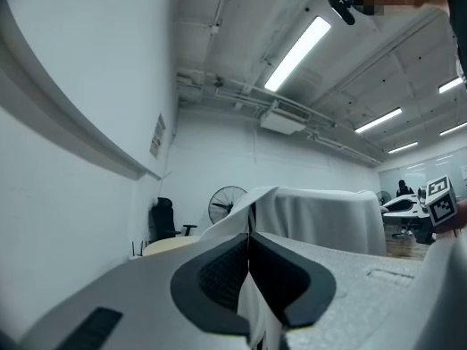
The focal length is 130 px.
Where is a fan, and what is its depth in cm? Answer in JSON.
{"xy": [223, 200], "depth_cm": 225.6}
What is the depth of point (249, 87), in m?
2.351
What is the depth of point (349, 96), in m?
2.849
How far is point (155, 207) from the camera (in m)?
1.702
